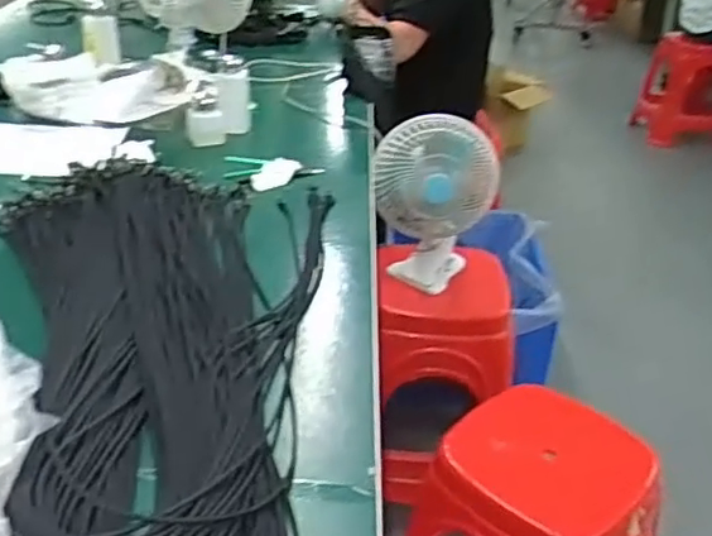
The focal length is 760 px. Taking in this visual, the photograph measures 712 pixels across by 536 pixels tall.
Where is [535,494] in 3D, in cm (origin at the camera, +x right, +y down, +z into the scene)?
(27.0, 34.0, 114.3)

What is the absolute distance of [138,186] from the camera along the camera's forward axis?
1.015m

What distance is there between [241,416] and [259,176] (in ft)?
1.810

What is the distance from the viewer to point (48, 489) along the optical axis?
0.547 meters

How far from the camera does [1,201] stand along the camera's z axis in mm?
1026

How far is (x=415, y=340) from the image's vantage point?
1.450 m

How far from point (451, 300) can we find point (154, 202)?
66.2 cm

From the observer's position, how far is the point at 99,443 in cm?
62.9

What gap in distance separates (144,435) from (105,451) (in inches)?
1.72

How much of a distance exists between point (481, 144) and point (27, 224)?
69.6 centimetres

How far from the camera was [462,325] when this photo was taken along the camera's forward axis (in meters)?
1.401

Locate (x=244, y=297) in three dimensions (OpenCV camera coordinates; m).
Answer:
(-0.127, 0.034, 0.868)

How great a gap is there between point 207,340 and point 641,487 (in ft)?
2.156

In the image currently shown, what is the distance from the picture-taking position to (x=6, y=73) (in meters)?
1.349

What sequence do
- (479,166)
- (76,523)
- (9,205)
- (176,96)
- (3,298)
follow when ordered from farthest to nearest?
(176,96)
(479,166)
(9,205)
(3,298)
(76,523)

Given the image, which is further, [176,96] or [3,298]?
[176,96]

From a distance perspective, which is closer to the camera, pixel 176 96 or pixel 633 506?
pixel 633 506

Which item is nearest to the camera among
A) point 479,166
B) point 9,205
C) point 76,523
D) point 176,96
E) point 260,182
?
point 76,523

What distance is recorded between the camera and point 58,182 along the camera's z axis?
3.539ft

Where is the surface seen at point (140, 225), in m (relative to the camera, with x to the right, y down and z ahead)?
(-0.256, -0.050, 0.908)

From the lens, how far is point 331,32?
201.3 centimetres

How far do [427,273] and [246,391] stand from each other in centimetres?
75.4

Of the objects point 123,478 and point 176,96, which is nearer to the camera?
point 123,478
